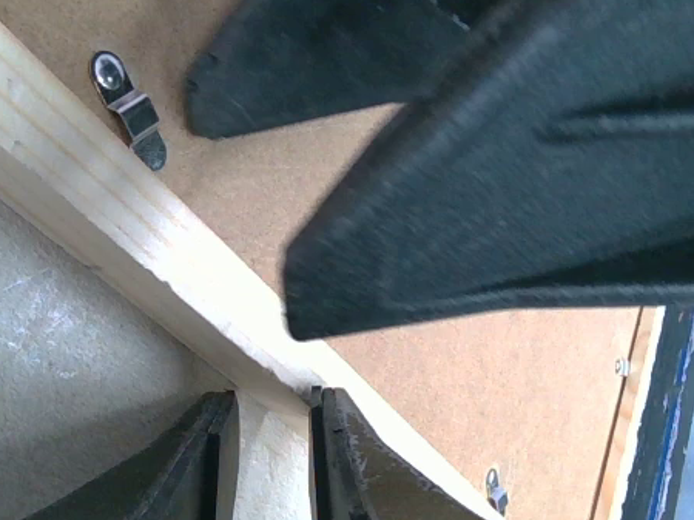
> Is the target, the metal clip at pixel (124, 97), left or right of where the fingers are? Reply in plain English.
From the hand's current position, the metal clip at pixel (124, 97) is to the left.
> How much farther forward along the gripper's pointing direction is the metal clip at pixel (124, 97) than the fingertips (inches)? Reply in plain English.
The approach depth from the fingertips to the metal clip at pixel (124, 97) is about 1.0 in.
